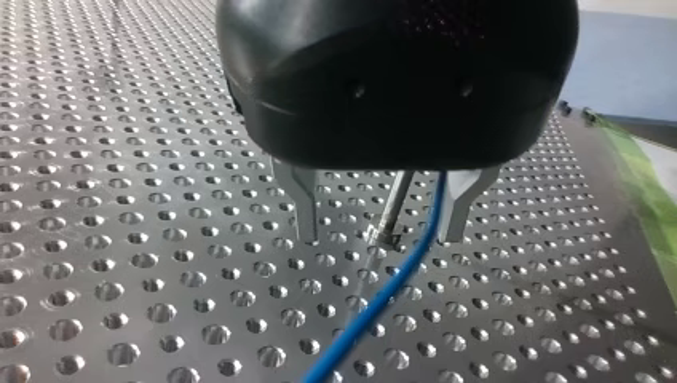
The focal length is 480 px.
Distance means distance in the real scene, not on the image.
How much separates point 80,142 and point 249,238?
0.110 metres

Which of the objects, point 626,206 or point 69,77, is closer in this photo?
point 69,77

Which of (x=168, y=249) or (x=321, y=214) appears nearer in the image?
(x=168, y=249)

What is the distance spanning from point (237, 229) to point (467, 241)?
0.399 ft

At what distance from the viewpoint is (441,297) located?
209mm

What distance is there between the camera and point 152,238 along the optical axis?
0.194 m

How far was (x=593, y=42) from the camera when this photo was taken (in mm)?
840

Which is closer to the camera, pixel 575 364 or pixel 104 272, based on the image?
pixel 104 272

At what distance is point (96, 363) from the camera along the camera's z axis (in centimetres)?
14.1

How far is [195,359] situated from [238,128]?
7.22 inches

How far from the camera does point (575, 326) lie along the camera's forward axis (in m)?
0.216

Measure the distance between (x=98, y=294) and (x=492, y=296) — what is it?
162 millimetres

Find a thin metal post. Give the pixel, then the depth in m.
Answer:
(396,198), 0.229 m

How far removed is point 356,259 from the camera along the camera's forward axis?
0.718 feet

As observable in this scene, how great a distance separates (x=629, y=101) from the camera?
0.643 meters

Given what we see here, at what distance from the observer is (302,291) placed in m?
0.190

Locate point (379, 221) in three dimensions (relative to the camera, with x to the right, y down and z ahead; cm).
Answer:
(1.8, 0.7, 25.1)

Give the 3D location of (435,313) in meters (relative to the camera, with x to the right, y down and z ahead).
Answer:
(0.037, 0.044, 0.200)
